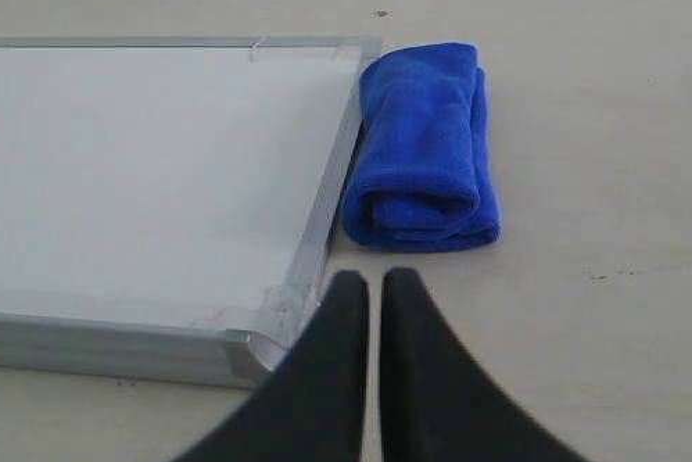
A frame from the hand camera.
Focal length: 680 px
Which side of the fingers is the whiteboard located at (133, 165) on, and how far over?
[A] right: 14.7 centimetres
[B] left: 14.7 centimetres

[B] left: 14.7 centimetres

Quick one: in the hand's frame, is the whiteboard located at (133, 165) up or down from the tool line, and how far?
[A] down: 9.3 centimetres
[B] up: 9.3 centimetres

[A] down: 9.3 centimetres

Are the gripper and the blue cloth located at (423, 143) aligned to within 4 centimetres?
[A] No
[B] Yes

[A] No

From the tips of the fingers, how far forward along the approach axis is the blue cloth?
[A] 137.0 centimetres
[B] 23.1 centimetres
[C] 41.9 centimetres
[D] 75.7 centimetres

[B] 23.1 centimetres

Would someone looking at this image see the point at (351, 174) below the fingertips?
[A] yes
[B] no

[B] no

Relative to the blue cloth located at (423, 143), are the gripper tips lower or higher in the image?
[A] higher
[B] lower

[B] lower

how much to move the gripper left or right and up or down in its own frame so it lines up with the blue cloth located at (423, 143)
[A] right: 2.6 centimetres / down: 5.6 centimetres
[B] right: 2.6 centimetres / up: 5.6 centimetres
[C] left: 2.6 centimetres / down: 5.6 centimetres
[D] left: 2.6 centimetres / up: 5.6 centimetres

[A] right: 2.6 centimetres / down: 5.6 centimetres

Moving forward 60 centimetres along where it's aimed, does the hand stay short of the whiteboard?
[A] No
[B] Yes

[A] No

